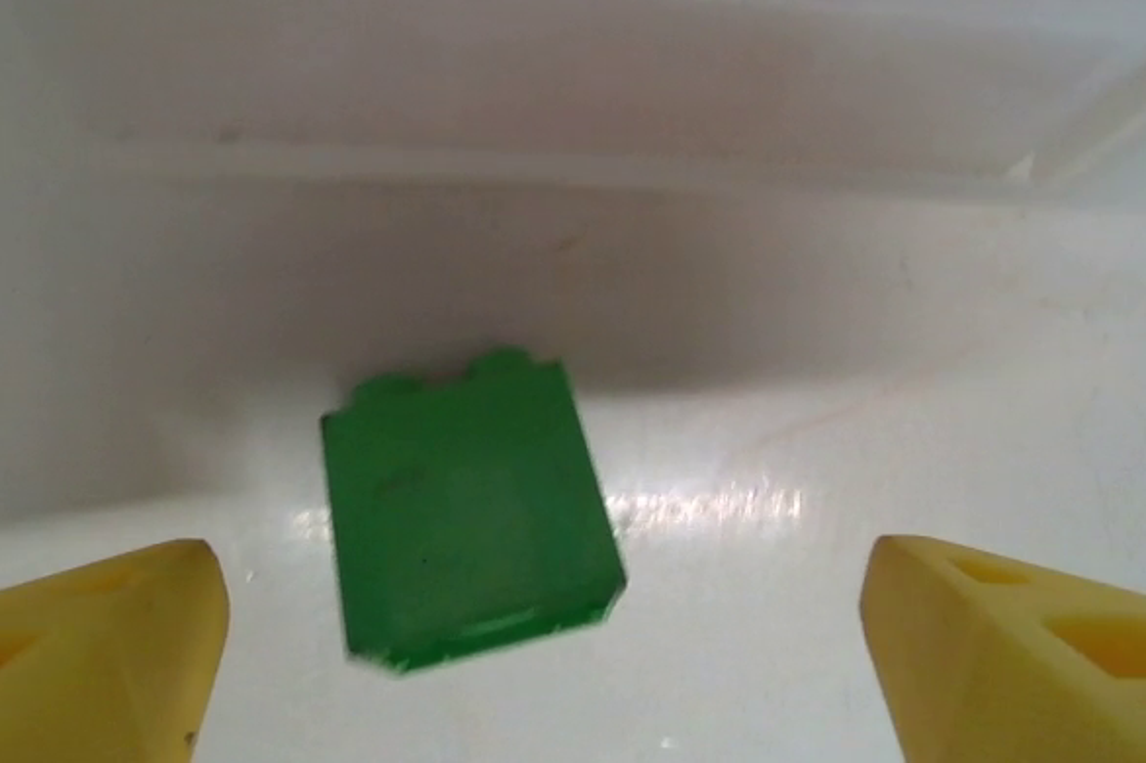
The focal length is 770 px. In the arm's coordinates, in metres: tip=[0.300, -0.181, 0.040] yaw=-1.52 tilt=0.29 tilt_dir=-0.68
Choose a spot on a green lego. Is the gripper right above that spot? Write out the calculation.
Green lego: at (470, 509)
Spot straight below the gripper: (541, 578)
Gap right in the image ≈ -0.009 m
Gap up in the image ≈ 0.009 m
Image right, in the arm's axes = (cos(yaw), sin(yaw)) = (cos(-1.52), sin(-1.52)) = (0.051, -0.999)
Image up, in the arm's axes = (-sin(yaw), cos(yaw)) = (0.999, 0.051)
Move = gap right * image right + gap up * image up = -0.009 * (0.051, -0.999) + 0.009 * (0.999, 0.051) = (0.009, 0.009) m
Goal = tip + move = (0.300, -0.181) + (0.009, 0.009) = (0.309, -0.172) m
Distance to move = sqrt(0.009^2 + 0.009^2) = 0.013 m
Lined up (within 0.02 m)? 0.013 < 0.02, so yes
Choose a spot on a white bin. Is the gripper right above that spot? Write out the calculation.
White bin: at (528, 40)
Spot straight below the gripper: (541, 578)
Gap right in the image ≈ 0.003 m
Gap up in the image ≈ 0.064 m
Image right, in the arm's axes = (cos(yaw), sin(yaw)) = (cos(-1.52), sin(-1.52)) = (0.051, -0.999)
Image up, in the arm's axes = (-sin(yaw), cos(yaw)) = (0.999, 0.051)
Move = gap right * image right + gap up * image up = 0.003 * (0.051, -0.999) + 0.064 * (0.999, 0.051) = (0.064, 0.000) m
Goal = tip + move = (0.300, -0.181) + (0.064, 0.000) = (0.364, -0.181) m
Distance to move = sqrt(0.064^2 + 0.000^2) = 0.064 m
Lined up (within 0.02 m)? 0.064 >= 0.02, so no
